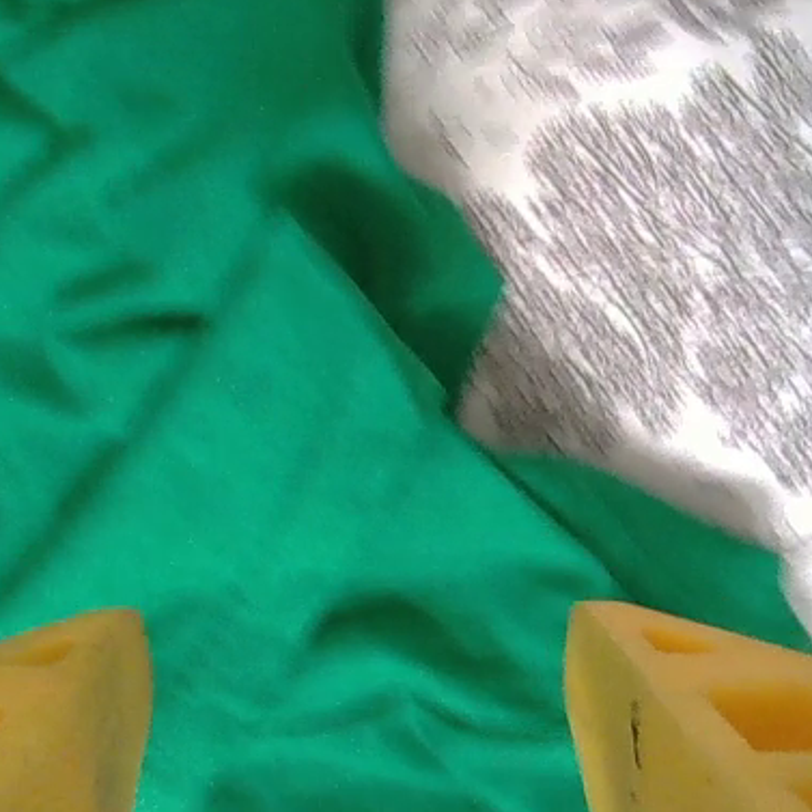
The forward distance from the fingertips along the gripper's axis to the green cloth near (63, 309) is 4.4 inches.
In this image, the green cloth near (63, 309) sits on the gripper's left.
